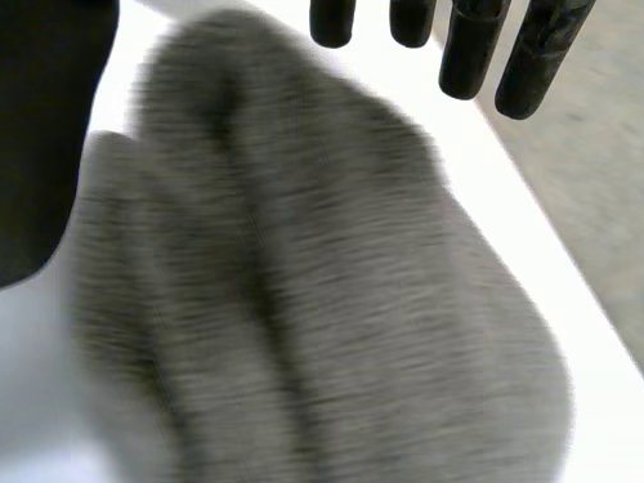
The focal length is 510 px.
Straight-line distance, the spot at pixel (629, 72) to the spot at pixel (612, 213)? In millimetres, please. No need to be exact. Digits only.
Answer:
183
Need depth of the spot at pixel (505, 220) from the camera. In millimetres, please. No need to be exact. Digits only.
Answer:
576
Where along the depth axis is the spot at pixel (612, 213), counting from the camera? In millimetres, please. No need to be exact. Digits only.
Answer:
646
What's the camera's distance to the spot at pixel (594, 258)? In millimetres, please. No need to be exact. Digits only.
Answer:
655
